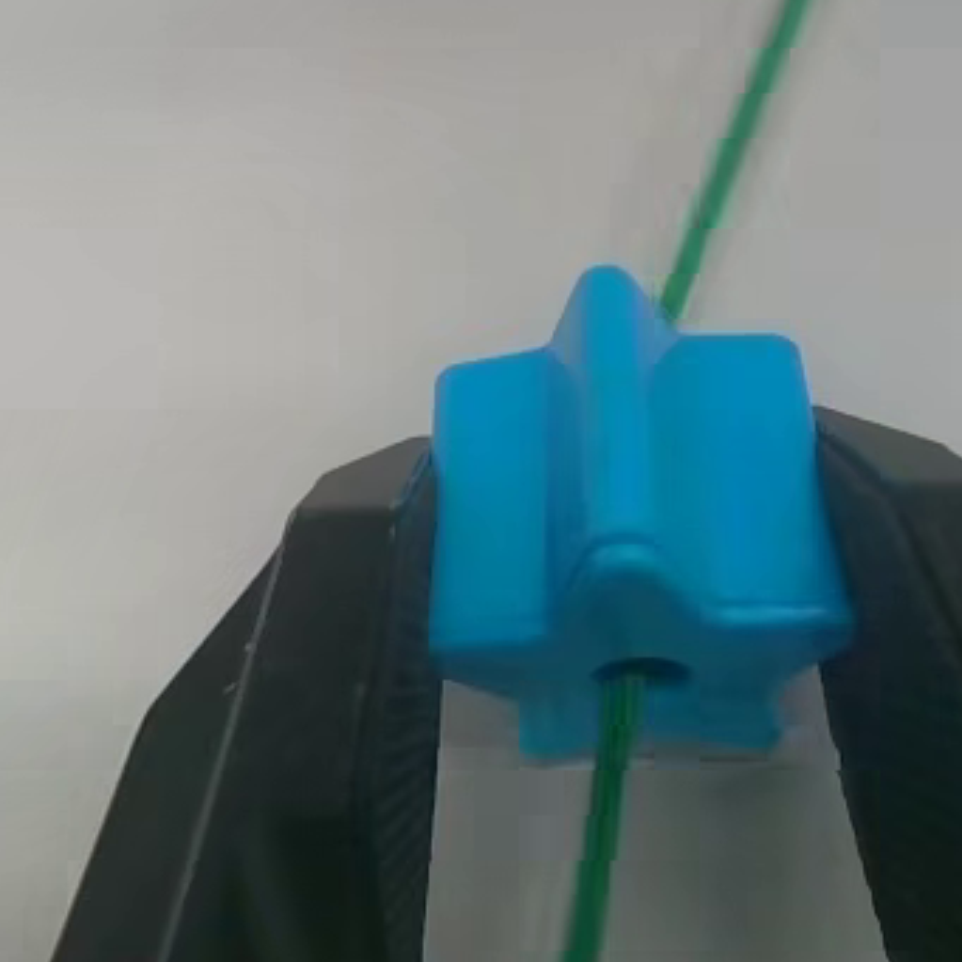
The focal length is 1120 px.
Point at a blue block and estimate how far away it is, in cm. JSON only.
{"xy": [627, 464], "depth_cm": 7.7}
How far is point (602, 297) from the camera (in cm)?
8.9
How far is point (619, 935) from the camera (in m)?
0.084
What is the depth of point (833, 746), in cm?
8.8
